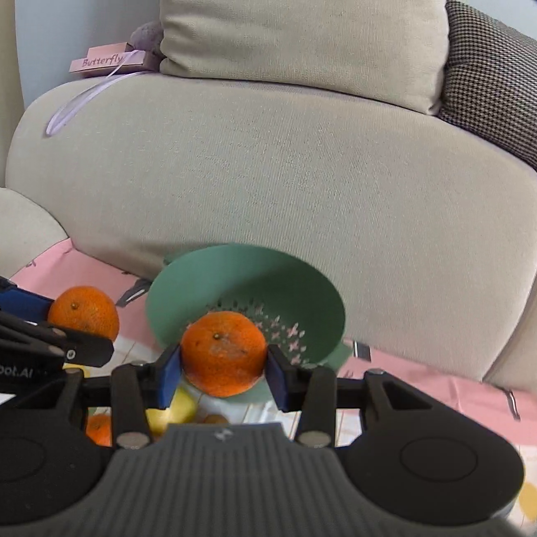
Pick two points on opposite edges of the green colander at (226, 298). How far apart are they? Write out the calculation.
Actual size ≈ 19.6 cm
Edges: (150, 289), (344, 314)
Apparent size = sqrt((344 - 150)^2 + (314 - 289)^2) = 196 px
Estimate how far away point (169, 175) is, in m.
0.385
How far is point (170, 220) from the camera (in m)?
0.404
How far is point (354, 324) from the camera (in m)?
0.366
